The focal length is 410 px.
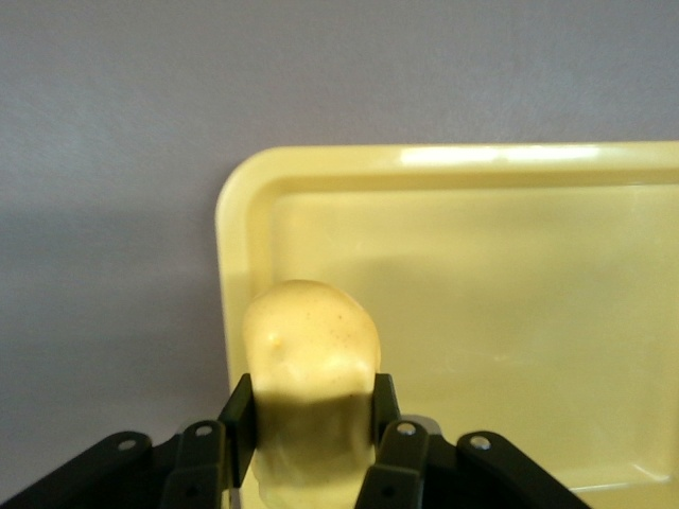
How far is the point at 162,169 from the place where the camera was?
22.0 centimetres

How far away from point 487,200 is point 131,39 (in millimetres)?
209

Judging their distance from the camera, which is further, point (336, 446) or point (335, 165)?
point (335, 165)

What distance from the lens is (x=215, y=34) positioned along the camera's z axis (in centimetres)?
20.9

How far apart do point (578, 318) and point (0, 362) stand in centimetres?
34.3

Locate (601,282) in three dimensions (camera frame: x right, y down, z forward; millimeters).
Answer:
(161, 15, 254)

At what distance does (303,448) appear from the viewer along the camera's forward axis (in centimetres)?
13.7

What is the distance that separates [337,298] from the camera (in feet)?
0.499

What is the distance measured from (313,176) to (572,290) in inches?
6.82

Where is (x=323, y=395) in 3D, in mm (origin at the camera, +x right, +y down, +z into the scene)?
(-6, 45, 135)

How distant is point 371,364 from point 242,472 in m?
0.054

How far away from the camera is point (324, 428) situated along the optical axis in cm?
13.6

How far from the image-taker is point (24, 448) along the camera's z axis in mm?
241

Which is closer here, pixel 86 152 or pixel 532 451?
pixel 86 152

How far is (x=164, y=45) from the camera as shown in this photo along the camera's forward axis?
0.208 m

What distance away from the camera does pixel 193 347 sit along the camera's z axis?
239mm

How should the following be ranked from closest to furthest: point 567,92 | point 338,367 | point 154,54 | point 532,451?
point 338,367 < point 154,54 < point 567,92 < point 532,451

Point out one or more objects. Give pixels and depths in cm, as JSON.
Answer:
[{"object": "pale yellow potato", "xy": [310, 334], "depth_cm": 13.9}]
